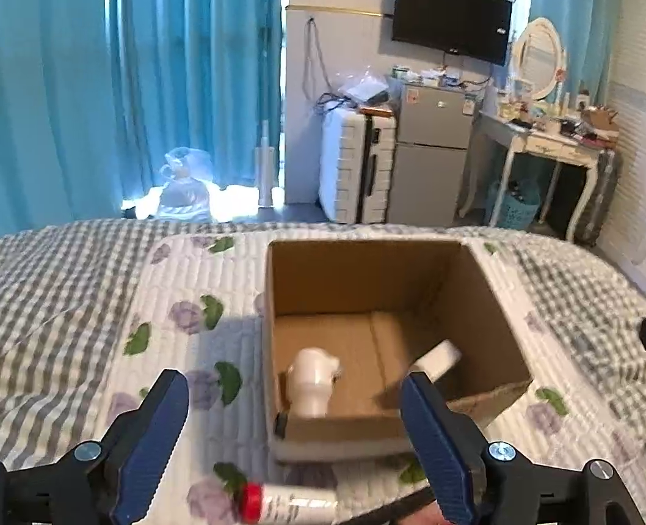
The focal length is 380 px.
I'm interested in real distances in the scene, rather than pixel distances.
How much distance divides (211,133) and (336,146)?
0.769 meters

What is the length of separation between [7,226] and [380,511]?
4.268ft

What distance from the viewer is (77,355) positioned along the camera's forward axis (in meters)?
0.310

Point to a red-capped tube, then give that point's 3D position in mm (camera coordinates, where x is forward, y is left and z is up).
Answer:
[289,506], at (252, 23, -193)

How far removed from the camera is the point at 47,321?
1.064ft

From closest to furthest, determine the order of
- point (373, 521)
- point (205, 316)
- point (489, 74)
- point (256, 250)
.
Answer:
point (373, 521)
point (205, 316)
point (256, 250)
point (489, 74)

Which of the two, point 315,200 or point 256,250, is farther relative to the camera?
point 315,200

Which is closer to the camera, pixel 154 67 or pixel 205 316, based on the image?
pixel 205 316

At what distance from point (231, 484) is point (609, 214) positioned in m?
2.713

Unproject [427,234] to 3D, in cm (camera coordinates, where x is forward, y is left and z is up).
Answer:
(59.1, -16.8, 4.5)

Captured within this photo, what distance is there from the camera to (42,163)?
105.0 centimetres

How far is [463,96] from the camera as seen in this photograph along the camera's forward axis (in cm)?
164.9

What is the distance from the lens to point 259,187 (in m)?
2.206

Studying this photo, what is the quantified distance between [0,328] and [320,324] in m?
0.371

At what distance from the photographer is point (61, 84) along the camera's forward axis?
3.671 feet

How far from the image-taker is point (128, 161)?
1.921 metres

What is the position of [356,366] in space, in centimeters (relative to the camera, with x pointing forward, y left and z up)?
(39.6, -3.7, -11.2)

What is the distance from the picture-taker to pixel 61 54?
1.067 metres
